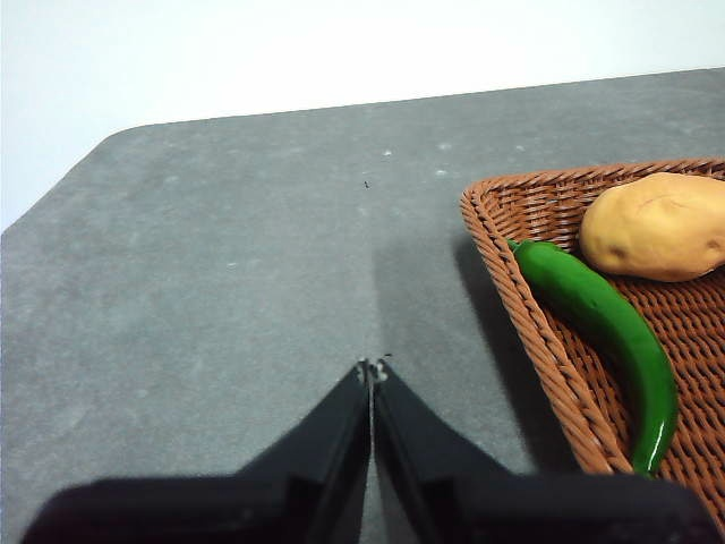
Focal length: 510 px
Q: Measure how far the green pepper @ (600, 329) and pixel (143, 353) are from each other. Measure in centimeters.
A: roughly 26.7 centimetres
Q: Compute the depth of pixel (628, 274) in camera coordinates. Measure in centimeters.
A: roughly 31.2 centimetres
Q: Is it the case that the green pepper @ (600, 329) lies farther from the camera than pixel (85, 68)?
A: no
